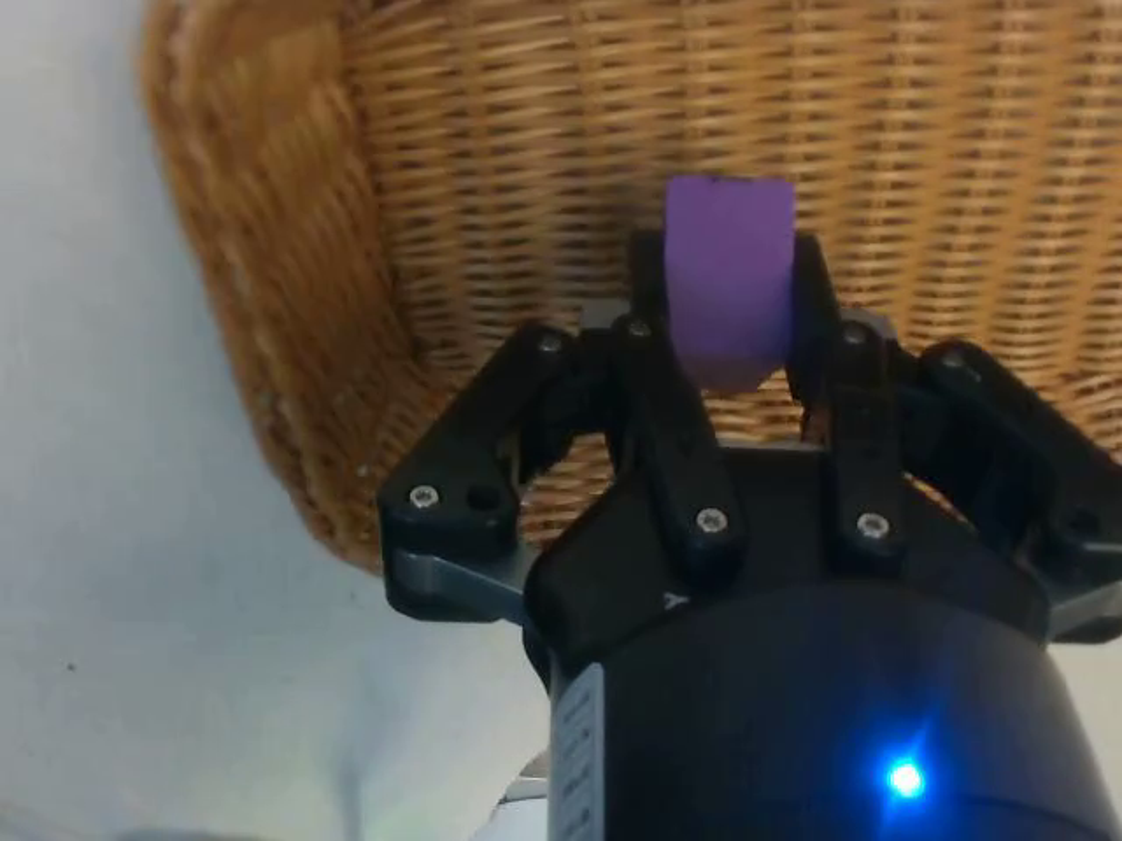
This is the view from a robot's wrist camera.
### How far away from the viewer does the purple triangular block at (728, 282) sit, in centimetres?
20.7 cm

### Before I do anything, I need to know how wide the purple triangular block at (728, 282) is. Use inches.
1.0 in

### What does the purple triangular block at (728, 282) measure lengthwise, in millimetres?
42 mm

